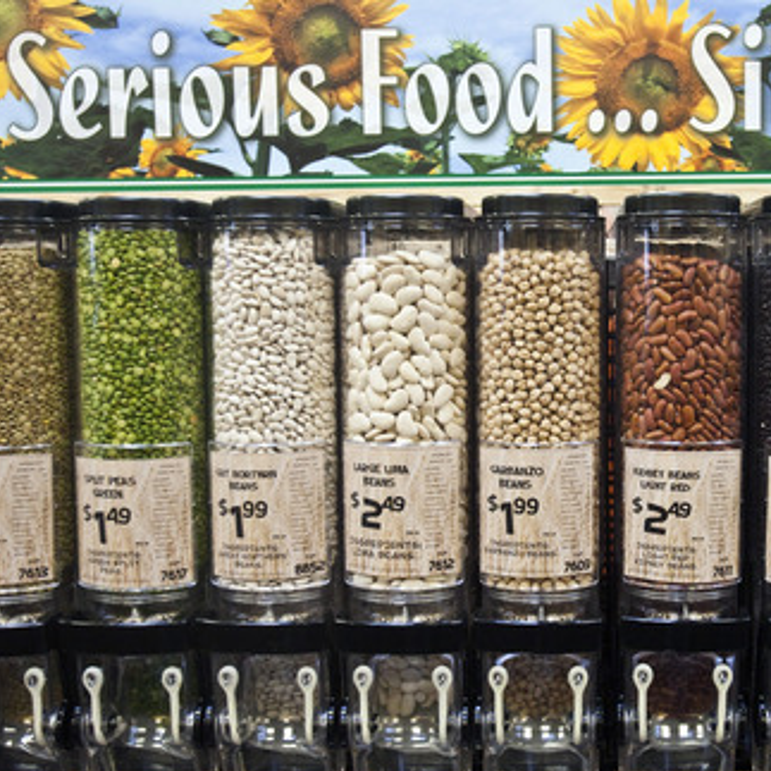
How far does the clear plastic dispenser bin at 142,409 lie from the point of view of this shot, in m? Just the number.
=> 1.542
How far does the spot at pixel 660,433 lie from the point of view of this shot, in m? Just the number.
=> 1.525
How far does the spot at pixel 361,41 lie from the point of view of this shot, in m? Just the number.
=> 1.869
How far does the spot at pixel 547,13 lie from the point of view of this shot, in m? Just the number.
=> 1.871
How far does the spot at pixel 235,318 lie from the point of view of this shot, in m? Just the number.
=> 1.552
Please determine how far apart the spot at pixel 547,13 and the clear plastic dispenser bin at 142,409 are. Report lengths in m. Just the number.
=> 0.673
